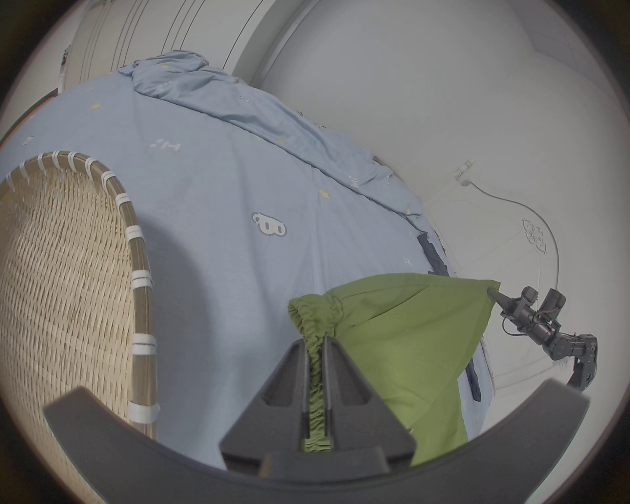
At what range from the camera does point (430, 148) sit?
1327 mm

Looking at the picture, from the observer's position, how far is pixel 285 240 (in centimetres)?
23.0

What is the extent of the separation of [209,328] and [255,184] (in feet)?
0.721

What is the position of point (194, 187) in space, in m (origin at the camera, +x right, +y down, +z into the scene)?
(-0.157, -0.084, 0.186)

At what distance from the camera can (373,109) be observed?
1084 mm

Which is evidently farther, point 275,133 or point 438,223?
point 438,223

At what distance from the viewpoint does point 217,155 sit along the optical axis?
24.0 centimetres

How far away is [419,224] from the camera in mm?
745

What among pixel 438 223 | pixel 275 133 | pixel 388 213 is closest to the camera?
pixel 275 133

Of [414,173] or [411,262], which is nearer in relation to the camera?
[411,262]

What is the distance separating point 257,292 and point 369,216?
1.262ft

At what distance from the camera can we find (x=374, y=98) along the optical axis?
1.014 metres

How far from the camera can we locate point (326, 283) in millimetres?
233

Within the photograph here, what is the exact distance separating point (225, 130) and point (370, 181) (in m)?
0.462

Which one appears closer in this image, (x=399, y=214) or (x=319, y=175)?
(x=319, y=175)

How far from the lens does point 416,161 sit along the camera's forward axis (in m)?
1.452

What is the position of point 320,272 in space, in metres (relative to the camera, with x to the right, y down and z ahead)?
(0.008, 0.028, 0.238)

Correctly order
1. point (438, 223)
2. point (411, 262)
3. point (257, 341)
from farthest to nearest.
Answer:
point (438, 223), point (411, 262), point (257, 341)

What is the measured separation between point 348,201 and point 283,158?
0.194 metres

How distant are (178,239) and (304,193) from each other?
237mm

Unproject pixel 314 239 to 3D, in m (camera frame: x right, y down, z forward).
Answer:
(-0.001, -0.020, 0.267)

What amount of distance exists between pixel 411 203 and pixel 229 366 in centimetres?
86.0

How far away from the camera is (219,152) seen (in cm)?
24.7
